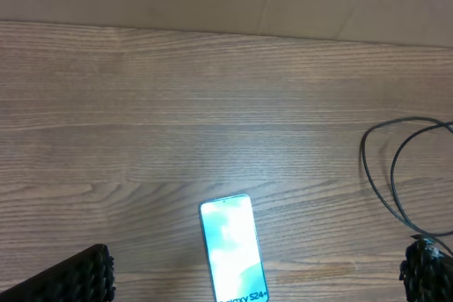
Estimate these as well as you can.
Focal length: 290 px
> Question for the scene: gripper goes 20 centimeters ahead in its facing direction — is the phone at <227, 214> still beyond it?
yes
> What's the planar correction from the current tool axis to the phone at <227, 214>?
34 millimeters to the left and 187 millimeters down
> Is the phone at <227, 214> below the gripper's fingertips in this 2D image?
no
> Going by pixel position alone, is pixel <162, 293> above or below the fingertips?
below
